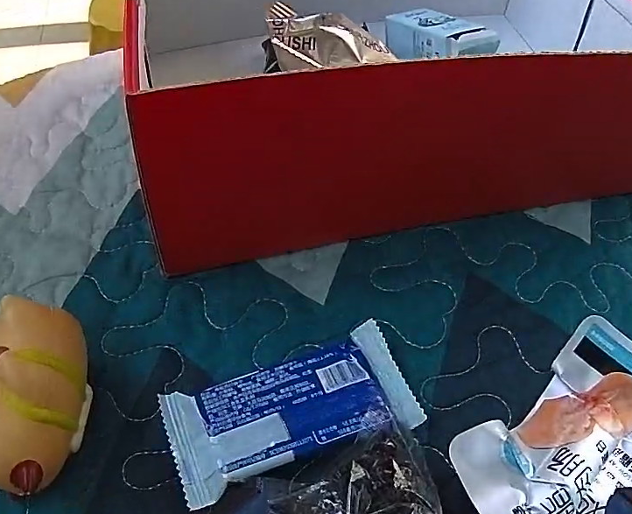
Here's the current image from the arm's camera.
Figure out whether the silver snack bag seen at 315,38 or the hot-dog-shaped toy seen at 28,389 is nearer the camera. That's the hot-dog-shaped toy.
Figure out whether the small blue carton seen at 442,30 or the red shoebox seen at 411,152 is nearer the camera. That's the red shoebox.
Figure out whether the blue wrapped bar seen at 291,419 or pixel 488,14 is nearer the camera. That's the blue wrapped bar seen at 291,419.
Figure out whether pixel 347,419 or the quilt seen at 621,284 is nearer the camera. That's pixel 347,419.
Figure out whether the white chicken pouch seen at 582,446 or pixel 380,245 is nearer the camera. That's the white chicken pouch seen at 582,446.
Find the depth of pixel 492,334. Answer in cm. Somewhere near 28.6 centimeters.
